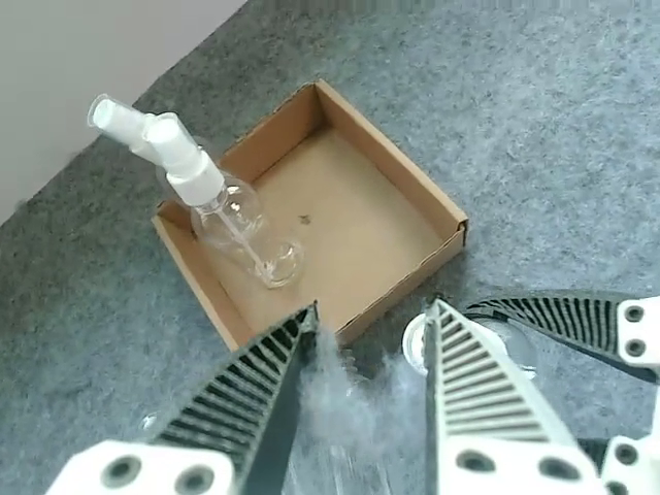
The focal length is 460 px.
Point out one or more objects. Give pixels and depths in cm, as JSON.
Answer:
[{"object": "box floor", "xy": [351, 228], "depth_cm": 32.2}, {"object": "capped bottles", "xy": [222, 206], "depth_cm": 23.6}]

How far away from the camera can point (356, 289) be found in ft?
1.003

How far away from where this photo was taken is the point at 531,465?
72mm

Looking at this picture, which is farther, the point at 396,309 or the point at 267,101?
the point at 267,101

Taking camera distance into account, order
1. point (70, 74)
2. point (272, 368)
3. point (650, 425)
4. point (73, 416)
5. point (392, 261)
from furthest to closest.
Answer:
point (70, 74)
point (73, 416)
point (392, 261)
point (650, 425)
point (272, 368)

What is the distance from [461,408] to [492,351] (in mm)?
20

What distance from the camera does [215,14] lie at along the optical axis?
1.400 feet

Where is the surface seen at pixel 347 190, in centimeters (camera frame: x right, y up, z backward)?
(1.3, 4.1, -33.4)

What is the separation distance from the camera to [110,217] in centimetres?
38.7

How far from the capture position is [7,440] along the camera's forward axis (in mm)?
341

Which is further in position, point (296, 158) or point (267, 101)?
point (267, 101)

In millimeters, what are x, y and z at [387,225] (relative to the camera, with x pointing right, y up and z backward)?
(39, 15, -316)

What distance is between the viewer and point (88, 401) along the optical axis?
334 millimetres

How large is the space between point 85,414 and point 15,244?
17.3 centimetres

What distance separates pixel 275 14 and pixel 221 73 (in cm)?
7.2

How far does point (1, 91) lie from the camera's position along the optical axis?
1.167ft

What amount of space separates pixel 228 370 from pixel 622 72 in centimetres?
33.1

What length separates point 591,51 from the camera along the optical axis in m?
0.320
